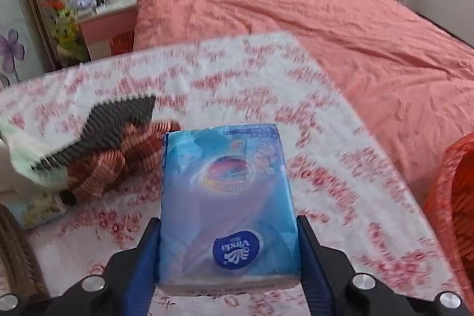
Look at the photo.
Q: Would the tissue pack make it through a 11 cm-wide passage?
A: yes
